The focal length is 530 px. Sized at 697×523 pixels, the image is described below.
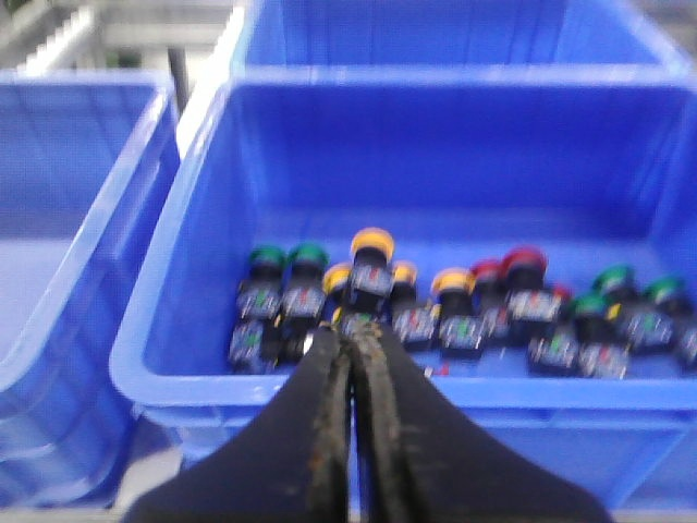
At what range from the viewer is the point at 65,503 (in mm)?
345

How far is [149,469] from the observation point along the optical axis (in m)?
0.370

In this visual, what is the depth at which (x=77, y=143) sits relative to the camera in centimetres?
51.5

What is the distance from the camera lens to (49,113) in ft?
1.621

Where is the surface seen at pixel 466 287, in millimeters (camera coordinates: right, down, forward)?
(103, 44, 469)

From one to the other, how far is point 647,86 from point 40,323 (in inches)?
19.51

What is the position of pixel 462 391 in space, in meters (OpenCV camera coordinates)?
(0.052, 0.071, 0.248)

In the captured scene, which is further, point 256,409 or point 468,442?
point 256,409

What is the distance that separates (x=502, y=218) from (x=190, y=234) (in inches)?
13.87

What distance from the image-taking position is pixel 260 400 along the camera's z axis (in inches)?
9.66

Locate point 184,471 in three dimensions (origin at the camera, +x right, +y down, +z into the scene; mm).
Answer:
(-20, 29, 66)

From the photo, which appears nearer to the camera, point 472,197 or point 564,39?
point 472,197

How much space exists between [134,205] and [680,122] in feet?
1.532

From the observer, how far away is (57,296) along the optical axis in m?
0.292

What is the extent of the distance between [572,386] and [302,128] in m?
0.341

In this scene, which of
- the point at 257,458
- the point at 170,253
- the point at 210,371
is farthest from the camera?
the point at 210,371

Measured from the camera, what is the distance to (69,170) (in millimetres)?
537

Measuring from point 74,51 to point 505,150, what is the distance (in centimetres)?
76.7

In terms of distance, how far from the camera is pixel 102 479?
1.152 ft

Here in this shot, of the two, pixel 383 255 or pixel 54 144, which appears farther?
pixel 54 144

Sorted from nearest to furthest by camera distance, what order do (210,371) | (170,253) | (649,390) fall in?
(649,390)
(170,253)
(210,371)

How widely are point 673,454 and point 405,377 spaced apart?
0.285 metres

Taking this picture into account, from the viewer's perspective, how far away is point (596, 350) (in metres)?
0.417
